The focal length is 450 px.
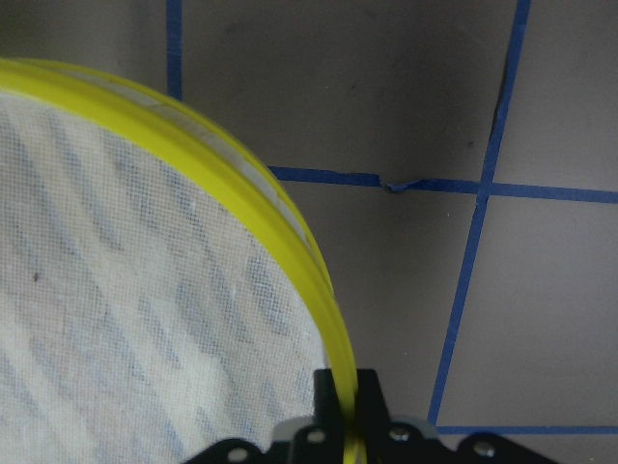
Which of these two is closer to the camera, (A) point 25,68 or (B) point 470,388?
(A) point 25,68

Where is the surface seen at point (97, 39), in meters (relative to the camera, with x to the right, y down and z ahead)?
(-0.143, -0.125, 0.293)

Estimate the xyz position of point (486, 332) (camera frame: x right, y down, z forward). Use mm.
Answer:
(152, 91, 395)

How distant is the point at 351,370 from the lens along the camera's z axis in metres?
0.14

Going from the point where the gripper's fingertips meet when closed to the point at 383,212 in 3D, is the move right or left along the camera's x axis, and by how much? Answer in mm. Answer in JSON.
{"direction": "right", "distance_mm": 43}

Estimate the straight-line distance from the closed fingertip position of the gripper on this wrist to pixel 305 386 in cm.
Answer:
2.1

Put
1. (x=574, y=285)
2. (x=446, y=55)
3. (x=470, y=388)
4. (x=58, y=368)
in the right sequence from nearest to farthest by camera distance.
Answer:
(x=58, y=368)
(x=446, y=55)
(x=574, y=285)
(x=470, y=388)

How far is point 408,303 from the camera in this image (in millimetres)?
379

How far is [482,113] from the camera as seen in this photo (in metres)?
0.33

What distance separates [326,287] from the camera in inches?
5.17

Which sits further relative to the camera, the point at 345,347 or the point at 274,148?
the point at 274,148

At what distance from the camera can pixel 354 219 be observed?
0.35 metres

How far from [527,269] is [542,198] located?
0.06 metres

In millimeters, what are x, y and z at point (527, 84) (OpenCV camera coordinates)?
(156, -106, 327)

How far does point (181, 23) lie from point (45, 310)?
204 mm

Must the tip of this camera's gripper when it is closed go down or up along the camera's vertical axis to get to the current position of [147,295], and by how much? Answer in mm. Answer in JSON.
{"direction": "up", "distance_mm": 33}

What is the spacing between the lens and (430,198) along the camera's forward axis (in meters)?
0.35

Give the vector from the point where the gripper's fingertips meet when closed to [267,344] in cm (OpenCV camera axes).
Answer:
(-2.9, -1.4, 1.7)

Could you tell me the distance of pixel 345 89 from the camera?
317mm

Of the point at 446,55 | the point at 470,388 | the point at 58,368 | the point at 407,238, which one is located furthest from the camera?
the point at 470,388

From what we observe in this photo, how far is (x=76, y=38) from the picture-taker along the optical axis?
29.2 cm

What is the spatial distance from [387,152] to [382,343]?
167 mm

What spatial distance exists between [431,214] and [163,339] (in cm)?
23.5

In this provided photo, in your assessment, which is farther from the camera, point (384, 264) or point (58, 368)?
point (384, 264)

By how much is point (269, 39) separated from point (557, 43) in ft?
0.67

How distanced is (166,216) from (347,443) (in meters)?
0.10

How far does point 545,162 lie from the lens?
348 mm
